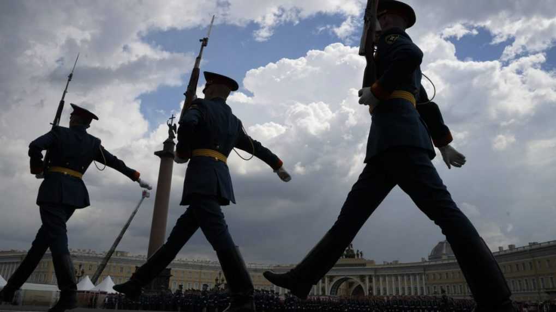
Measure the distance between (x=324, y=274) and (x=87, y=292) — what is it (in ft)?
93.4

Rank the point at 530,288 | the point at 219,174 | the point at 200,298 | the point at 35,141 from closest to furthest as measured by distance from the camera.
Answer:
the point at 219,174
the point at 35,141
the point at 200,298
the point at 530,288

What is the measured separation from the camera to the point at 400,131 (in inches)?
123

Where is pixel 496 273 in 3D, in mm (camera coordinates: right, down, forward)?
(1356, 729, 2535)

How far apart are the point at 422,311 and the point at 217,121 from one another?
89.6 ft

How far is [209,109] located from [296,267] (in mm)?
1959

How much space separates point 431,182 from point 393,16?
5.52ft

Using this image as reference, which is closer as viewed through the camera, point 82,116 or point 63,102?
point 82,116

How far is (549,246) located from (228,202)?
66354 mm

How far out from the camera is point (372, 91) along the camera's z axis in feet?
10.6

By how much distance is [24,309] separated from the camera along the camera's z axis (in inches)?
243

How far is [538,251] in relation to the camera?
2323 inches

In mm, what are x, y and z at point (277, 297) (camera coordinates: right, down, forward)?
(-29, 7644, 21984)

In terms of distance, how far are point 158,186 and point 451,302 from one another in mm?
20621

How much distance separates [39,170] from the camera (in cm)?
535

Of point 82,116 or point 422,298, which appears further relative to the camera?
point 422,298

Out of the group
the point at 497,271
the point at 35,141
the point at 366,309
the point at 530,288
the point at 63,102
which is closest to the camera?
the point at 497,271

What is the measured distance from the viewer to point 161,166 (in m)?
22.9

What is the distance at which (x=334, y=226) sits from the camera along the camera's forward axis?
3.38 meters

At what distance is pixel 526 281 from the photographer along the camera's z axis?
198 ft

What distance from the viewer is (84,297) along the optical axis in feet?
94.0

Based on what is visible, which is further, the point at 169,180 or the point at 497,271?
the point at 169,180

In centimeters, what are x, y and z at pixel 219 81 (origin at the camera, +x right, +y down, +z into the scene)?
(-71, -89, 488)
